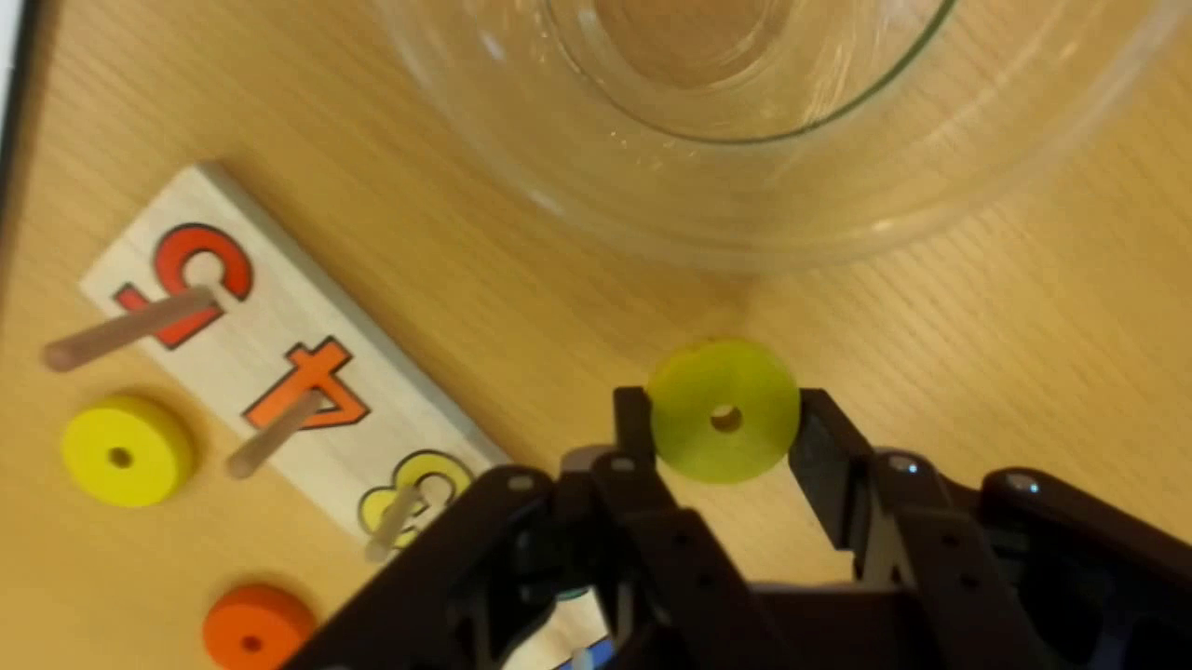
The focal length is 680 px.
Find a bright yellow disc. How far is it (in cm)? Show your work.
Pixel: (135, 437)
Endpoints: (76, 483), (183, 419)
Size in the image = √((183 - 76)² + (483 - 419)²) = 125 px
Real size ≈ 4.0 cm
Distance = focal length · real size / size in the image = 680 · 4.0 / 125 = 21.8 cm
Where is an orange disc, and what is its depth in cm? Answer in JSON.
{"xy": [256, 615], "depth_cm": 23.5}
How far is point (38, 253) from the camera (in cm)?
20.3
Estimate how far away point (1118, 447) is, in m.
0.206
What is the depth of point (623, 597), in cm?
10.5
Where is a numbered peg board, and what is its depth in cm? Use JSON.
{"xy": [382, 425], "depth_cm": 20.6}
